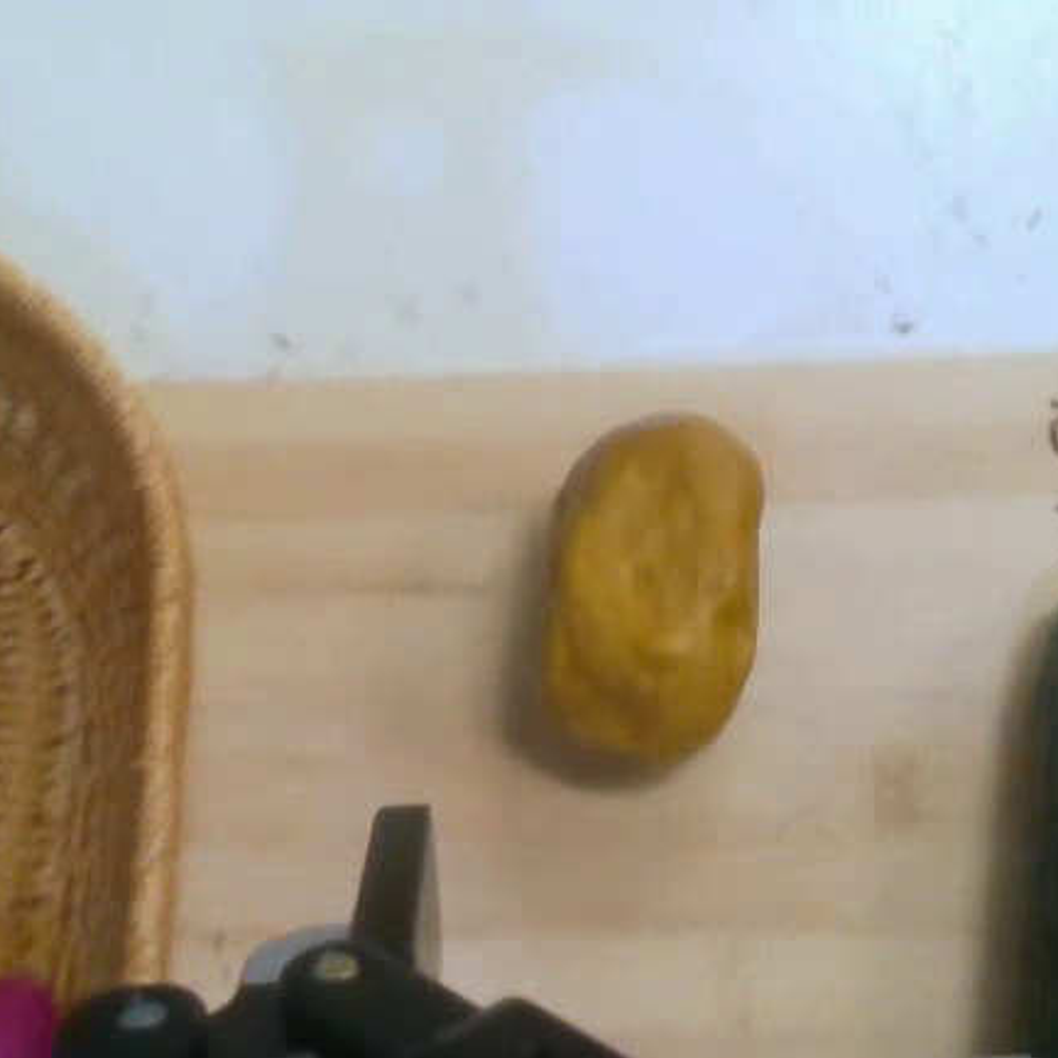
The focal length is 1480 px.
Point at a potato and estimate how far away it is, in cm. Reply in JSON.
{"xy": [655, 591], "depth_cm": 38.1}
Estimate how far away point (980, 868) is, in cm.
40.5
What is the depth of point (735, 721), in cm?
42.2
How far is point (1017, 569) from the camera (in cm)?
43.5
